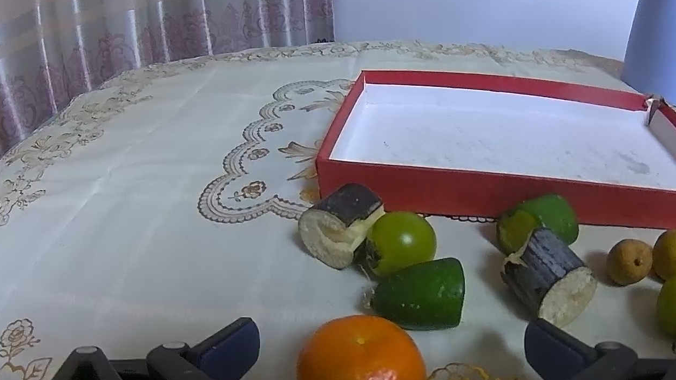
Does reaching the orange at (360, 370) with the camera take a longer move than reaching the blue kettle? no
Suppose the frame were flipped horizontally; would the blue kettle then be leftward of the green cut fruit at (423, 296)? yes
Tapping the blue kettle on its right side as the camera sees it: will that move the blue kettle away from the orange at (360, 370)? no
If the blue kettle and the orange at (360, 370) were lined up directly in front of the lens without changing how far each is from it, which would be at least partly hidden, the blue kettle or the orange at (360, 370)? the blue kettle
